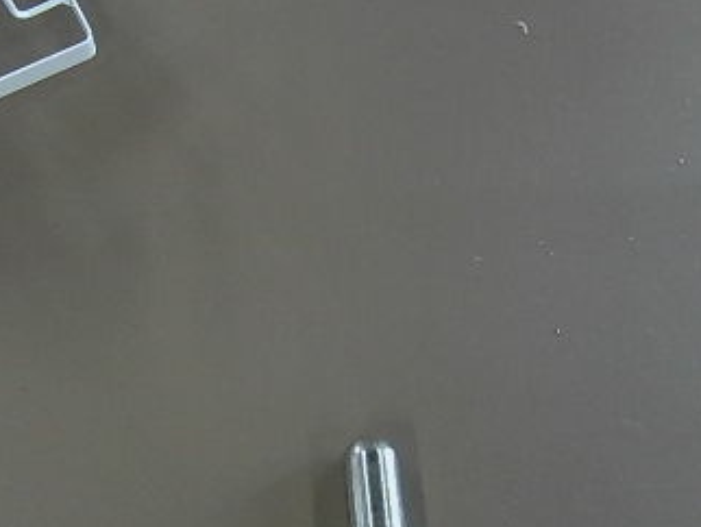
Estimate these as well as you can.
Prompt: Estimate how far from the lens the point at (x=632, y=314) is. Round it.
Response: Roughly 0.48 meters.

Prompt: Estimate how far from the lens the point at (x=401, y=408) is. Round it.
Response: Roughly 0.45 meters.

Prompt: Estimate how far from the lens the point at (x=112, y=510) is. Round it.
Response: Roughly 0.42 meters.

